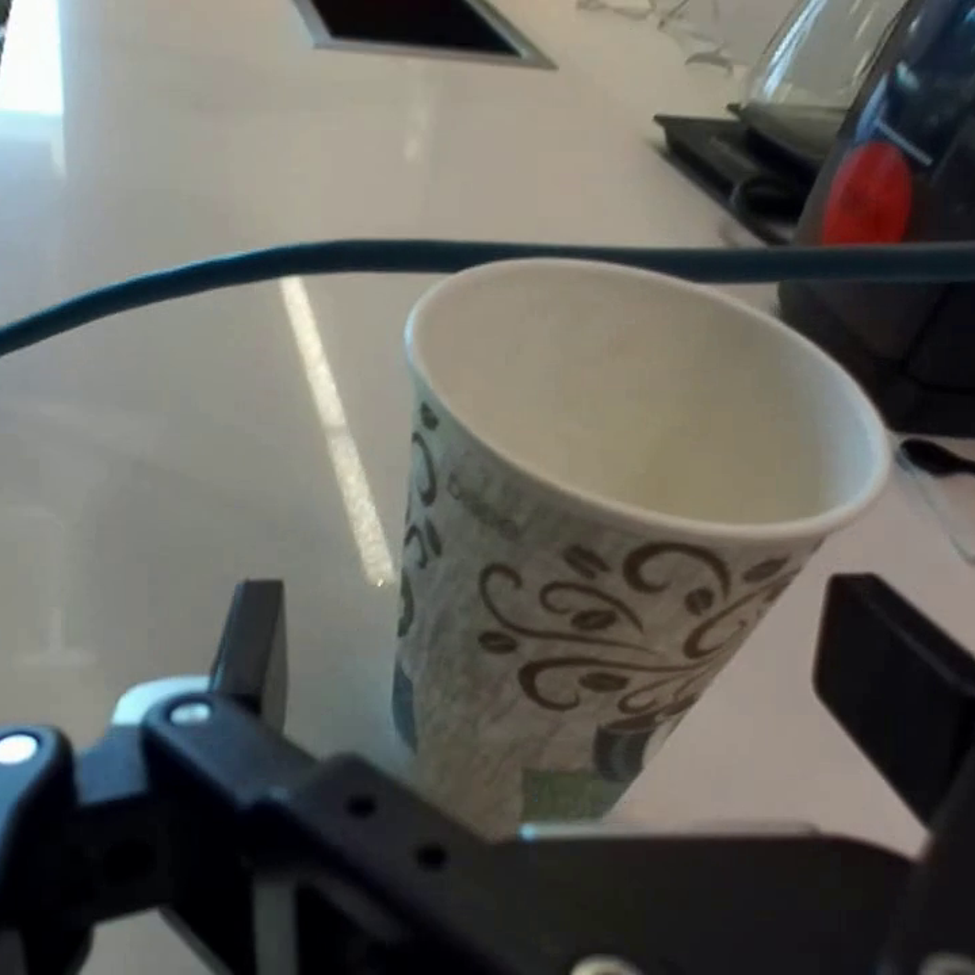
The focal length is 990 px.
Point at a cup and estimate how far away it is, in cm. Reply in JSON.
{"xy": [650, 442], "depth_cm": 21.0}
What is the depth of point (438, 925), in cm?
7.5
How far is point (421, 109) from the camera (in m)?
0.634
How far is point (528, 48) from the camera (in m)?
0.779
